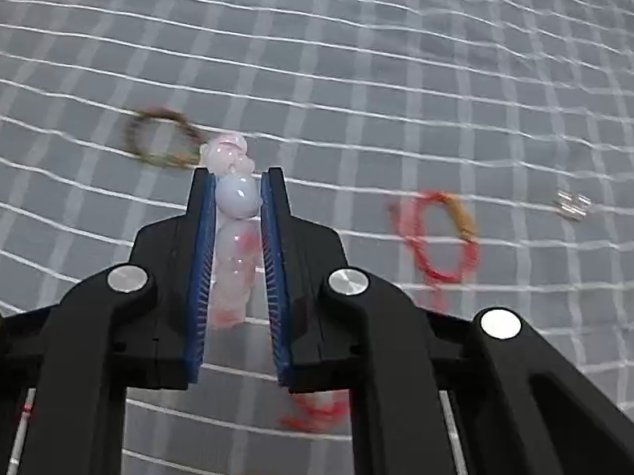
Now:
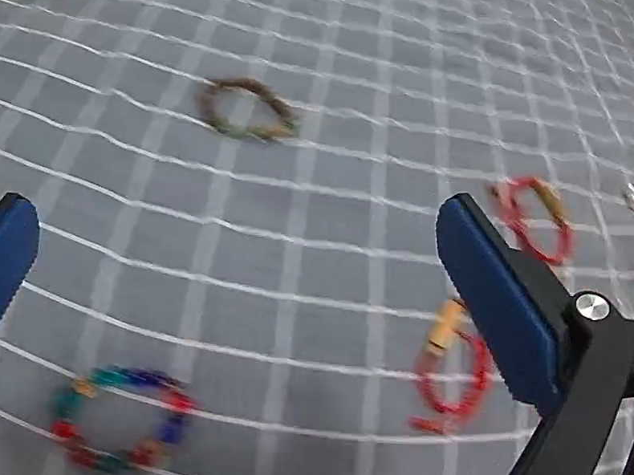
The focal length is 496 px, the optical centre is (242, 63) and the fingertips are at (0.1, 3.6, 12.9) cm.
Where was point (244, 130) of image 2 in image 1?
[162, 158]
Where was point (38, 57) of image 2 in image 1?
out of view
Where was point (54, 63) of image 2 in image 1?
[9, 108]
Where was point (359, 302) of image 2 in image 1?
[244, 314]
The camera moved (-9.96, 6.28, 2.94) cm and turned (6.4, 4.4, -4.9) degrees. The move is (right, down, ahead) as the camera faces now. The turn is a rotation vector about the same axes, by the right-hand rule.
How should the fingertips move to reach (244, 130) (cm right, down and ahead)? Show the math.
Match in image 1: (162, 158)
Lens distortion: small
Without the rotation = (162, 158) rotated by (-6.4, -4.4, 4.9) degrees = (109, 210)
Shift in x = 109 − 244 = -135 px
Pixels from centre = 109 − 242 = -133 px
Depth = (focal length × move right − pixels from centre × move ahead) / shift = (496 × (-9.96) − (-133) × 2.94) / (-135) = (-4940.16 − (-391.02)) / (-135) = -4549.14 / (-135) = 33.7 cm
Right of the camera = (x − centre x) × depth / focal length = (244 − 242) × 33.7 / 496 = 0.1 cm
Down from the camera = (y − centre y) × depth / focal length = (130 − 63) × 33.7 / 496 = 4.6 cm
From the fingertips = (right, down, depth) − fingertips = (0.1, 4.6, 33.7) − (0.1, 3.6, 12.9) = (0.0, 1.0, 20.8) cm
Would closing now pinch that exact spot? no
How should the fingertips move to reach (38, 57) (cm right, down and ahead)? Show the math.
Match in image 1: out of view, so can't triangulate
Depth by eye ≈ 34.7 cm
Right of the camera ≈ -15.2 cm
Down from the camera ≈ -0.5 cm
From the fingertips = (right, down, depth) − fingertips = (-15.2, -0.5, 34.7) − (0.1, 3.6, 12.9) = (-15.3, -4.1, 21.8) cm
Would closing now pinch that exact spot? no
